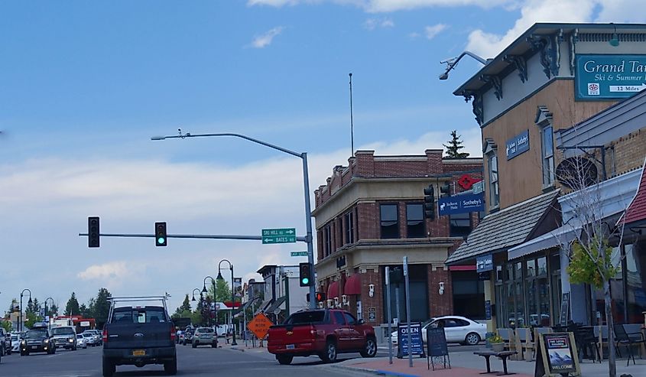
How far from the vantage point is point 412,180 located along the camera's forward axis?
183 feet

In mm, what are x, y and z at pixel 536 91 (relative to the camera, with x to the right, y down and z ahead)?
(6650, -3027, 29672)

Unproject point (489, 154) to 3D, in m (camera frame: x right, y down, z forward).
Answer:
(6.03, -1.24, 34.44)

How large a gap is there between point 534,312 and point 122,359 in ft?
43.6

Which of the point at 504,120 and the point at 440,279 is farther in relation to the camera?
the point at 440,279

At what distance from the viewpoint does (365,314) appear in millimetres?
54812

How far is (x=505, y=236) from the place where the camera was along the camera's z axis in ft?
99.8

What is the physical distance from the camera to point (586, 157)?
1028 inches

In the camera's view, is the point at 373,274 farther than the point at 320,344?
Yes

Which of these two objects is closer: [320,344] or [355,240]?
[320,344]

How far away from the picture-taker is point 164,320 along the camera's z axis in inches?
1064

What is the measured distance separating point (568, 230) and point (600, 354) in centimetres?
318

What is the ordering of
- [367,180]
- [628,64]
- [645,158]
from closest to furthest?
[645,158] → [628,64] → [367,180]

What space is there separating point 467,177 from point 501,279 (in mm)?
11504

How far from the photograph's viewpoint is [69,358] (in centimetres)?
4759

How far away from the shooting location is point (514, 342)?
26703 millimetres

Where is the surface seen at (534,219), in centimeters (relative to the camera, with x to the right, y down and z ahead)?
(627, 93, 2816)

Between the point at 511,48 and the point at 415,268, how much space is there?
27.6m

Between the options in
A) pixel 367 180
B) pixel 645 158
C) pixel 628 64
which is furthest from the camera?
pixel 367 180

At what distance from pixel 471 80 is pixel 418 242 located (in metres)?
23.1

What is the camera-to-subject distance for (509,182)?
32.4 meters

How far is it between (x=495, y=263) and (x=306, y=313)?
277 inches

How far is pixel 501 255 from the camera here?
33.6 m
